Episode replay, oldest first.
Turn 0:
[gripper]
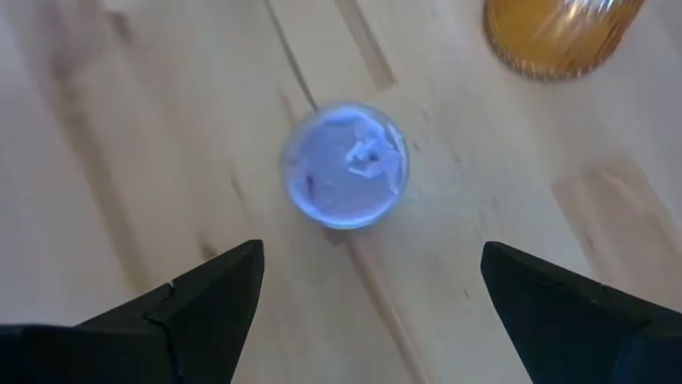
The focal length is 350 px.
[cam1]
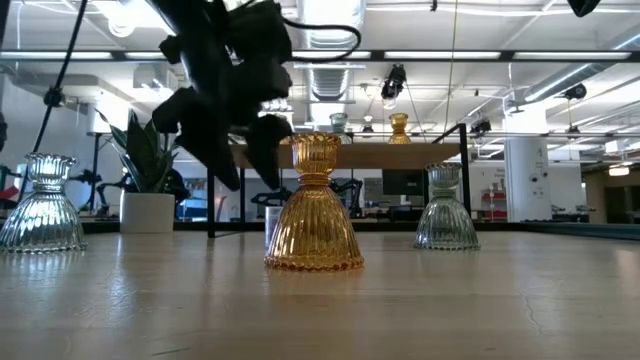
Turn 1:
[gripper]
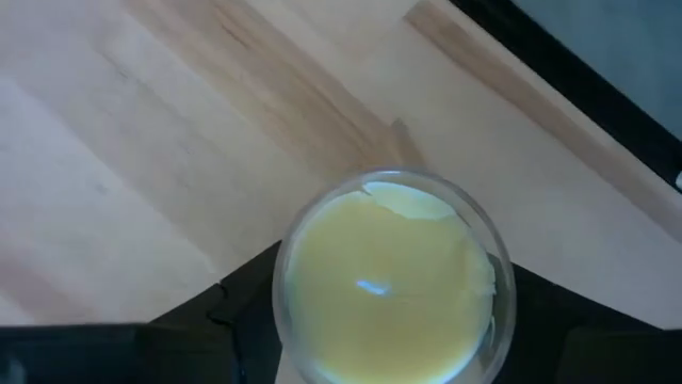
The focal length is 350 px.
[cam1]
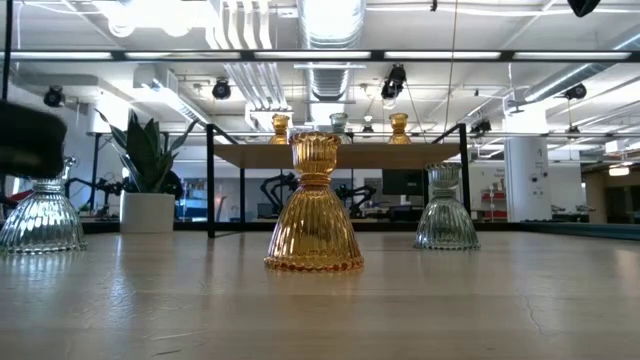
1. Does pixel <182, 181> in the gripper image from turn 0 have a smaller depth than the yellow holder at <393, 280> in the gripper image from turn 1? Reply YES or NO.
NO.
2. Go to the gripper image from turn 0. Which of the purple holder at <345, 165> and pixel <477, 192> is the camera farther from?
Pixel <477, 192>.
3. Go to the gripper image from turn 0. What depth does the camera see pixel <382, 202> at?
About 14.7 centimetres.
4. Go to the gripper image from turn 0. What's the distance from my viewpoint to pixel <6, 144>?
About 20.5 centimetres.
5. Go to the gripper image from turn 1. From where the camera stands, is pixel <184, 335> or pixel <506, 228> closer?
Pixel <184, 335>.
